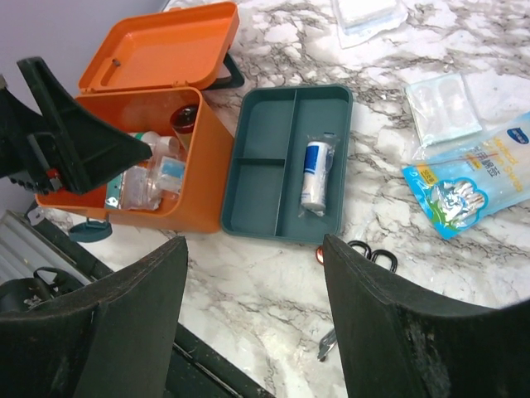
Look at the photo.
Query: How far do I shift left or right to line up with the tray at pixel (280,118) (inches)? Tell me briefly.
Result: Should be 1.1 inches right.
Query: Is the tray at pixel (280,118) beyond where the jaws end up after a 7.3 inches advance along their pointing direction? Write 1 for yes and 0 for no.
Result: 1
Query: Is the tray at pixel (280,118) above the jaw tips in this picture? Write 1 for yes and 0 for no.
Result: 1.
